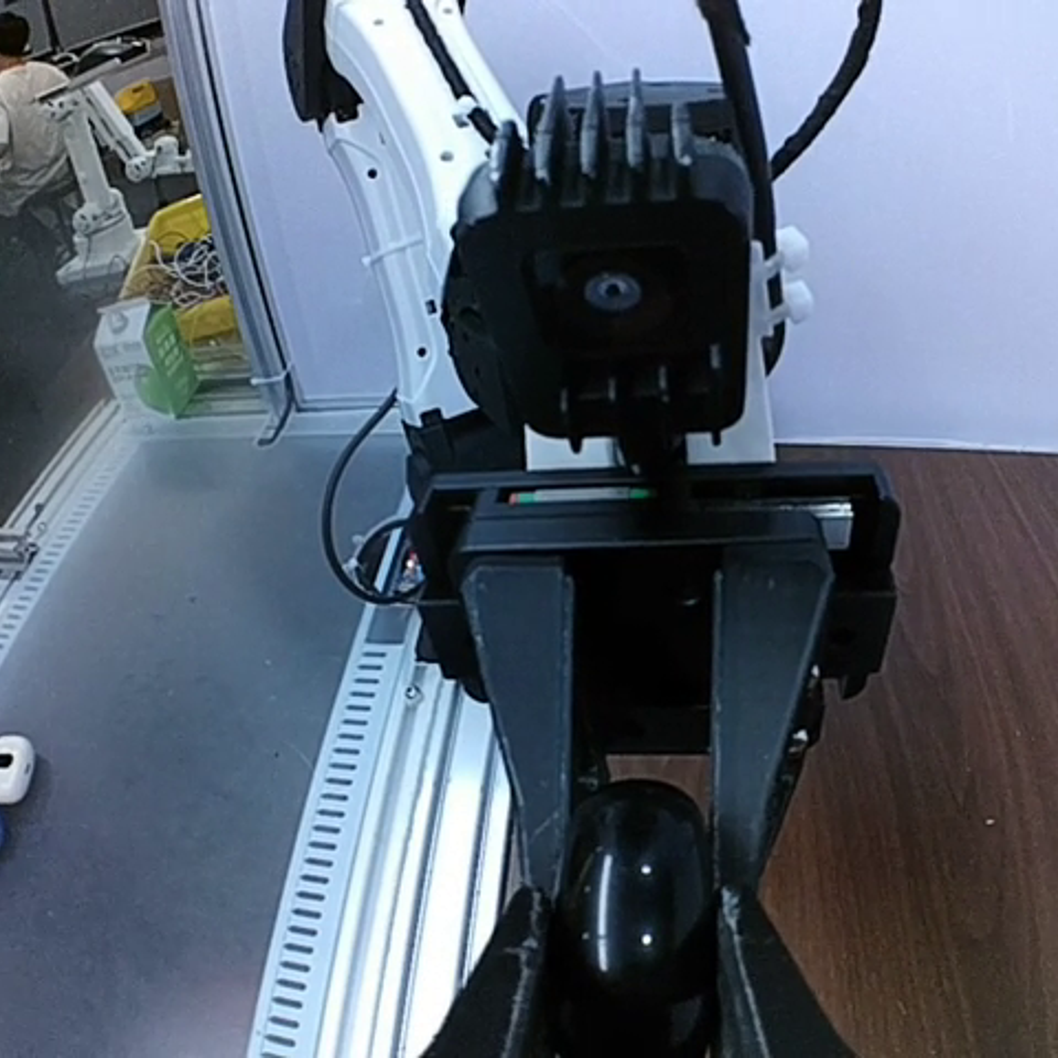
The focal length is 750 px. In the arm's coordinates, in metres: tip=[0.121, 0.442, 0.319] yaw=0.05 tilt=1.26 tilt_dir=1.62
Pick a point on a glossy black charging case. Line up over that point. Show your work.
Glossy black charging case: at (638, 913)
Where the gripper would land: (631, 924)
Error right in the image ≈ 0.001 m
Error up in the image ≈ -0.002 m
Image right, in the arm's axes = (cos(yaw), sin(yaw)) = (cos(0.05), sin(0.05)) = (0.999, 0.050)
Image up, in the arm's axes = (-sin(yaw), cos(yaw)) = (-0.050, 0.999)
Move = error right · image right + error up · image up = 0.001 · (0.999, 0.050) + (-0.002) · (-0.050, 0.999) = (0.001, -0.002) m
Goal = tip + move = (0.121, 0.442) + (0.001, -0.002) = (0.122, 0.440) m
Length of the move = √(0.001² + (-0.002)²) = 0.002 m
Lined up already (within 0.02 m)? 0.002 < 0.02, so yes
